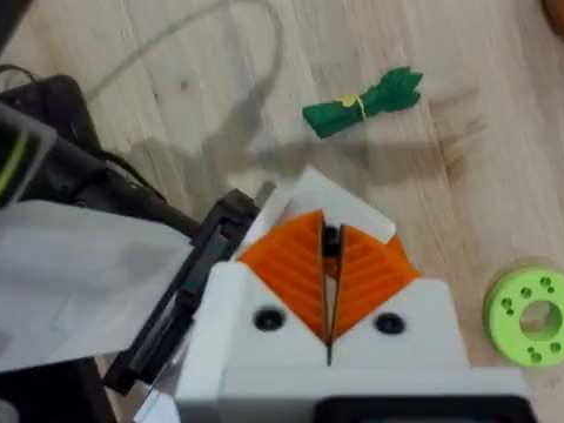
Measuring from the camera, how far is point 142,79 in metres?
0.384

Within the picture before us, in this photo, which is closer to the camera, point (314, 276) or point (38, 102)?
point (314, 276)

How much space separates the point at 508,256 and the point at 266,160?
23.7 centimetres

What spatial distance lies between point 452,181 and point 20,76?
38.8 centimetres

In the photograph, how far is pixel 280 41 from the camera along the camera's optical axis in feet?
1.220

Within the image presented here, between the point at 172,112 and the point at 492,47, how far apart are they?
0.287 m

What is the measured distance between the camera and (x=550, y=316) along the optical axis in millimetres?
376

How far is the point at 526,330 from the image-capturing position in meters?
0.382

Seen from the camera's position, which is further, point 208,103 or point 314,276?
point 208,103

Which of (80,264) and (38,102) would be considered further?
(38,102)

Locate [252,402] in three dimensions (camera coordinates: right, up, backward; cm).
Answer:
(-0.7, -4.4, -10.1)

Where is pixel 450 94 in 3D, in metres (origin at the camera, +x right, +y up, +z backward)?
(0.149, 0.103, -0.367)

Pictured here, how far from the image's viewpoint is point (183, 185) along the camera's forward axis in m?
0.392

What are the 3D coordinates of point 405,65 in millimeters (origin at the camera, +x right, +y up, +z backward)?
(108, 128, -367)

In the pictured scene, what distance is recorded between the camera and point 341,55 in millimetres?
369

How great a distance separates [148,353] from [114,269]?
2.28 inches

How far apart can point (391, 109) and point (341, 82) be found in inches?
1.99

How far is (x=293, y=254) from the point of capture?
6.59 inches

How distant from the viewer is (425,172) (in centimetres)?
37.5

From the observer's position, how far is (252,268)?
162mm

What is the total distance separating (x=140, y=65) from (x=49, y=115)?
0.087 m
